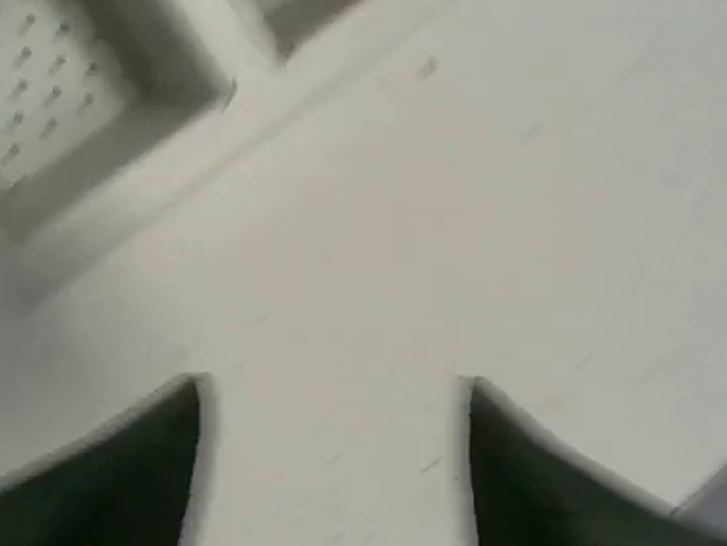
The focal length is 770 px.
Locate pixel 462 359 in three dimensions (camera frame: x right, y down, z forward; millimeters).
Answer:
(57, 50, 434)

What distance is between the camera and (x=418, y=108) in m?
0.388

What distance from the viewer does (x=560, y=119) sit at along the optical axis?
423 mm

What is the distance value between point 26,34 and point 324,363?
20.5cm

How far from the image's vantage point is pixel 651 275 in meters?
0.475

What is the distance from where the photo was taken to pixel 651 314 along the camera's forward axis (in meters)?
0.483

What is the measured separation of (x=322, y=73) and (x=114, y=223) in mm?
75

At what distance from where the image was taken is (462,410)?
0.443 meters

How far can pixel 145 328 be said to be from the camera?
1.179 ft

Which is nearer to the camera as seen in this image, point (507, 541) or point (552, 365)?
point (507, 541)

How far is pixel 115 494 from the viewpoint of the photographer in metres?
0.093

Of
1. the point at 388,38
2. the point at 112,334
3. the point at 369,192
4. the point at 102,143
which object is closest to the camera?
the point at 388,38

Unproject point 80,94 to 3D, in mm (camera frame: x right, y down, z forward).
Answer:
(-116, -73, 316)

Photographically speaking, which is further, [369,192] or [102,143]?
[369,192]

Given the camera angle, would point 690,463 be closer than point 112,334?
No

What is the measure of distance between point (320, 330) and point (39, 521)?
0.317m

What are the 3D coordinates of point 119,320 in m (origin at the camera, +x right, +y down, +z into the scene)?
(-0.113, 0.022, 0.354)

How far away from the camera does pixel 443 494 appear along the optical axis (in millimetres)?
451

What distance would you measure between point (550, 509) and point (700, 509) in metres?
0.546

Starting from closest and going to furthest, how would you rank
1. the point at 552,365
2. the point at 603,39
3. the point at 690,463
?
1. the point at 603,39
2. the point at 552,365
3. the point at 690,463

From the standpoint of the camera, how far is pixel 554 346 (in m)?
0.458

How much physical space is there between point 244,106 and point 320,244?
166 mm

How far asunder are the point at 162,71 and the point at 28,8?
8.2 centimetres
